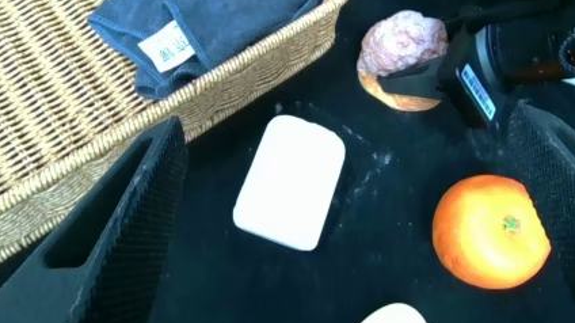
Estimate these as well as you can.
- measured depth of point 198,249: 30cm.
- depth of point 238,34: 29cm.
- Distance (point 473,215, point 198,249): 18cm.
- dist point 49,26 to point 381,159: 27cm.
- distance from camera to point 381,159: 33cm.
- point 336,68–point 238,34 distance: 10cm.
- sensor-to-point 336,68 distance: 35cm.
